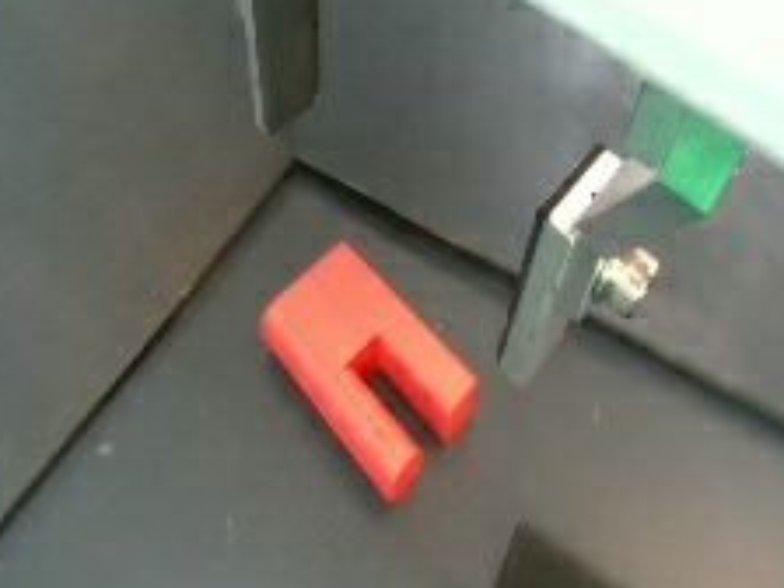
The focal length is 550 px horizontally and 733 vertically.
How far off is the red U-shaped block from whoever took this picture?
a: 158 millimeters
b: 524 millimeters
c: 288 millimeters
c
